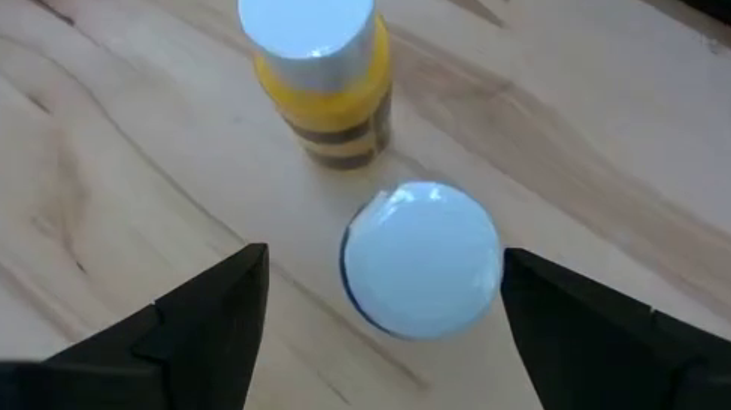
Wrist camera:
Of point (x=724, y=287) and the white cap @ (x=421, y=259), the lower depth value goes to the white cap @ (x=421, y=259).
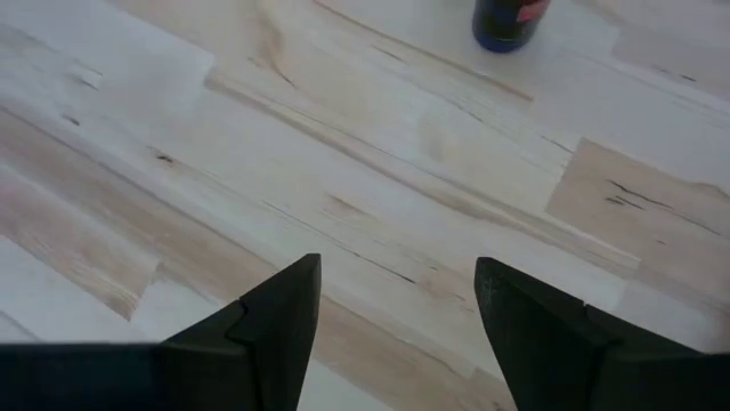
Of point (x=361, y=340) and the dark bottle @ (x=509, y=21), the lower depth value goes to the dark bottle @ (x=509, y=21).
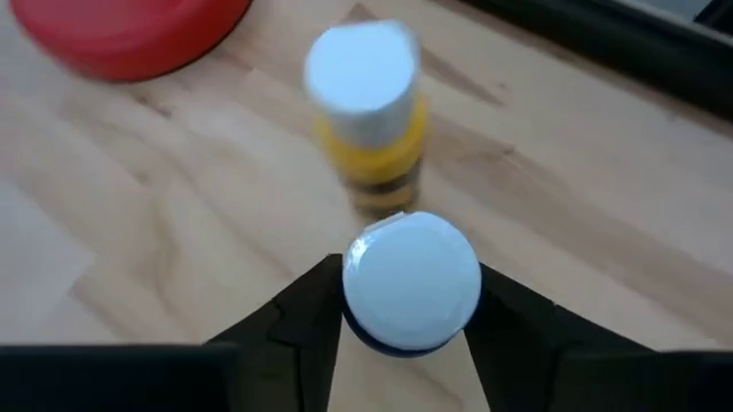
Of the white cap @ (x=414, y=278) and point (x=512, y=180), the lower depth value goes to the white cap @ (x=414, y=278).
